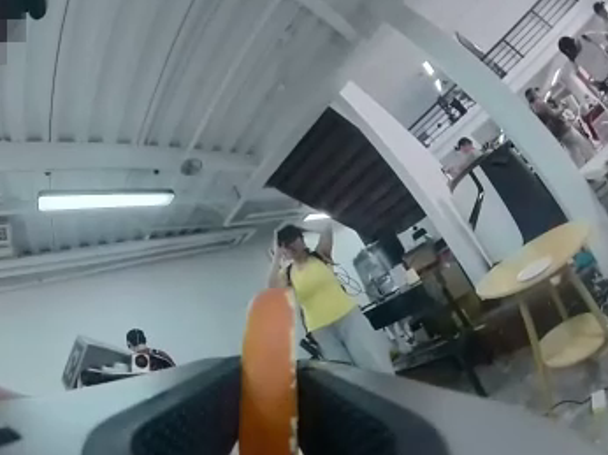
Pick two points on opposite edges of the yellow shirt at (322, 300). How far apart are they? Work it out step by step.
Real span ~ 35.0 cm
Endpoints: (304, 264), (333, 322)
Span in the image = sqrt((333 - 304)**2 + (322 - 264)**2) = 65 px
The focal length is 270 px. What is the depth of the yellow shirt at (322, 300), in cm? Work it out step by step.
Depth = focal length * real span / span in the image = 270 * 35.0 / 65 = 145.4 cm
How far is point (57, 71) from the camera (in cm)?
109.3
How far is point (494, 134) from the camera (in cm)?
422.5
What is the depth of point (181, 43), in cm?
133.5
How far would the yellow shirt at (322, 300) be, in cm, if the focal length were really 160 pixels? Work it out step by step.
Depth = focal length * real span / span in the image = 160 * 35.0 / 65 = 86.2 cm
